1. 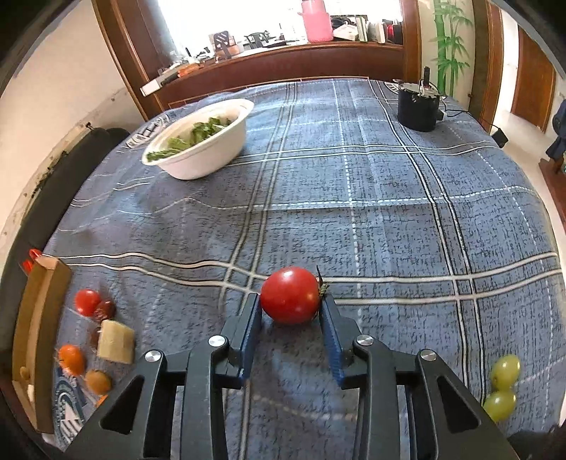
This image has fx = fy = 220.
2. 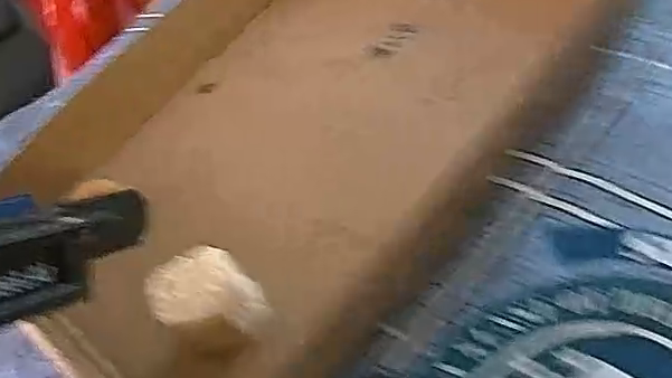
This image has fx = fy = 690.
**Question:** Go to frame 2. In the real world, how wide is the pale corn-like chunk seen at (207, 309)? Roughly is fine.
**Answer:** 34 millimetres

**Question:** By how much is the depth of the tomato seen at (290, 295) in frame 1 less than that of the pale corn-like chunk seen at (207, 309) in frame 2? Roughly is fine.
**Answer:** 115 millimetres

